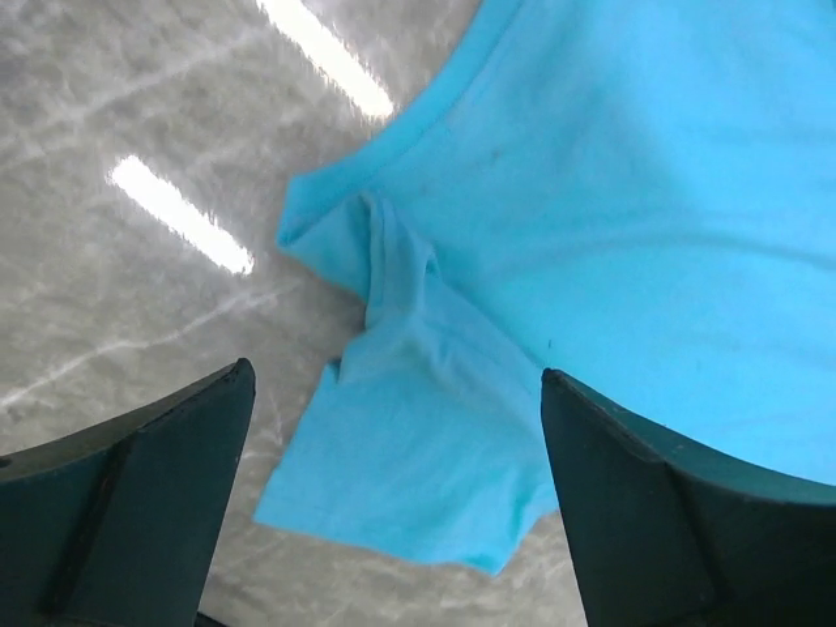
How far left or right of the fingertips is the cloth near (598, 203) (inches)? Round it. From here, 4 inches to the right.
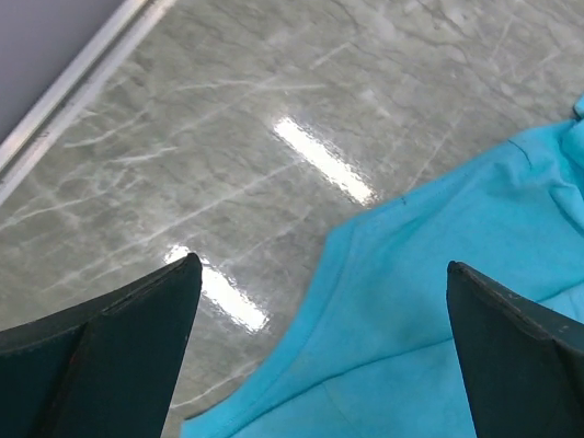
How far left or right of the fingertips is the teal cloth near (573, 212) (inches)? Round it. From here, 6 inches to the right.
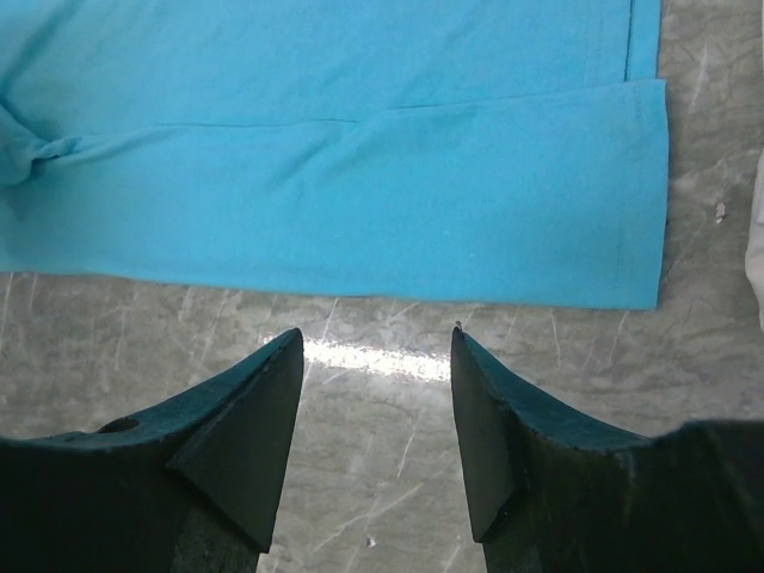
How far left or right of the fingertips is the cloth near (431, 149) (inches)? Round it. From here, 1 inch to the right.
